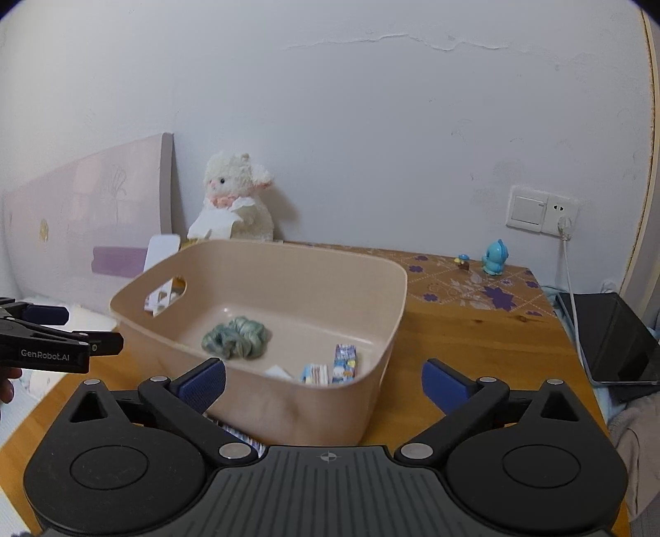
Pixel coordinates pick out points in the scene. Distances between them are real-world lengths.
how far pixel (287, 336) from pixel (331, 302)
7.6 cm
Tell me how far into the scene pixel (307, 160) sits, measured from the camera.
61.9 cm
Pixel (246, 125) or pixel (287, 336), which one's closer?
pixel (287, 336)
